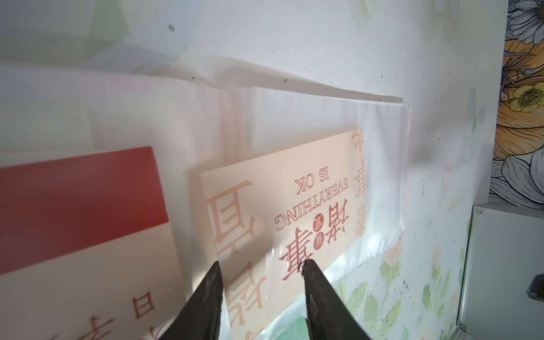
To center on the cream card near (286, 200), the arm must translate right.
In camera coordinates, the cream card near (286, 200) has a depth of twelve centimetres.
